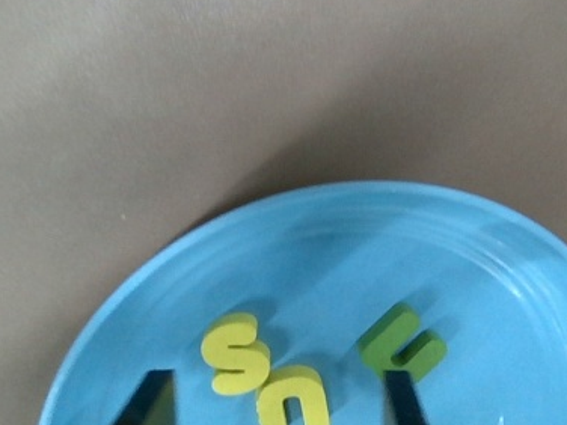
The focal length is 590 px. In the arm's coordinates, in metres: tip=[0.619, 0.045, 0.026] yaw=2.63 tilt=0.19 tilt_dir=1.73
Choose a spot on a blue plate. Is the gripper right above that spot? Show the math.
Blue plate: pixel (540, 377)
Going straight down, the gripper lands at: (273, 348)
Offset right in the picture ~ 0.093 m
Offset up in the picture ~ -0.020 m
Picture right, in the arm's axes = (cos(yaw), sin(yaw)) = (cos(2.63), sin(2.63)) = (-0.872, 0.490)
Picture up, in the arm's axes = (-sin(yaw), cos(yaw)) = (-0.490, -0.872)
Move = offset right * picture right + offset up * picture up = 0.093 * (-0.872, 0.490) + (-0.020) * (-0.490, -0.872) = (-0.071, 0.063) m
Target = tip + move = (0.619, 0.045) + (-0.071, 0.063) = (0.548, 0.108) m
Length of the move = sqrt((-0.071)**2 + 0.063**2) = 0.095 m
Lined up (within 0.02 m)? 0.095 >= 0.02, so no
